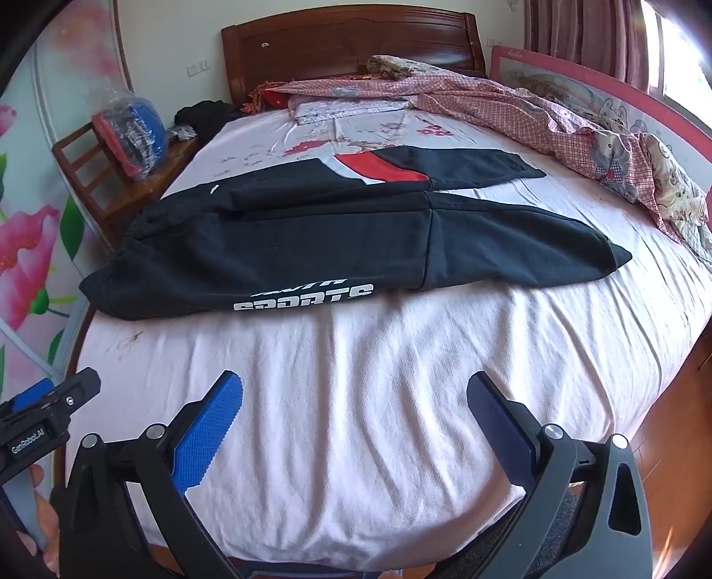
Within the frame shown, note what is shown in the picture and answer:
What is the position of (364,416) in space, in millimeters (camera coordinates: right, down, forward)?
(7, 94, 205)

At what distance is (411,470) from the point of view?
0.584 feet

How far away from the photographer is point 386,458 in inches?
7.30

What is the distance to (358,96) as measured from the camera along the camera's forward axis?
36.39 inches

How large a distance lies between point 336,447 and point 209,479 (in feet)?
0.396

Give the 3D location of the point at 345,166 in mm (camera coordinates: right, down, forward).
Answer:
(-19, -246, 475)

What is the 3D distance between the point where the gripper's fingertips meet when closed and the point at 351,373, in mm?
103

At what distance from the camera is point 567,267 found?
277mm

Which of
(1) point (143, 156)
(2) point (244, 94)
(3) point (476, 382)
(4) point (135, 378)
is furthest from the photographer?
(2) point (244, 94)

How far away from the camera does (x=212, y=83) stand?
1.201 m

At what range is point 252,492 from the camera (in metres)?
0.171

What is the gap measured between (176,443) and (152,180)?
1.178m

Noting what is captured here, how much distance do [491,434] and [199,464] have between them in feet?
0.332

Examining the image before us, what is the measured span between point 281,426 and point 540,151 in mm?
825

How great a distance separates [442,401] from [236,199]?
1.238 feet

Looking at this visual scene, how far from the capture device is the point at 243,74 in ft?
3.857

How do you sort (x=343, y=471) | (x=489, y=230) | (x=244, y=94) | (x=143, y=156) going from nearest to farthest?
(x=343, y=471), (x=489, y=230), (x=143, y=156), (x=244, y=94)

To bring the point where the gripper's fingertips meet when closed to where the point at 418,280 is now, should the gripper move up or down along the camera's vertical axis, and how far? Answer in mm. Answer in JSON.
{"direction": "up", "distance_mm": 53}

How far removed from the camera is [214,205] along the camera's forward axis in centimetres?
35.9

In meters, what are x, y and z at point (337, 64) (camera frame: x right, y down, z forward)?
(-0.117, -1.490, 1.278)

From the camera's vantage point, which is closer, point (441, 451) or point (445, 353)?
point (441, 451)

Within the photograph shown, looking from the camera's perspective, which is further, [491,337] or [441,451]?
[491,337]

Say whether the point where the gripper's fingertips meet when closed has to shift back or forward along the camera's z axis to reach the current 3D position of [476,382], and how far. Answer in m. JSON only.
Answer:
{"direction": "back", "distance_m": 0.029}

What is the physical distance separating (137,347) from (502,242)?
48.0cm

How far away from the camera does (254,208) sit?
0.375 m

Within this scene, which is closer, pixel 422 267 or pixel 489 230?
pixel 422 267

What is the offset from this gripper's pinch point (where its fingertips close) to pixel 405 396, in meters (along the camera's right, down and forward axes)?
(0.039, 0.044, 0.084)
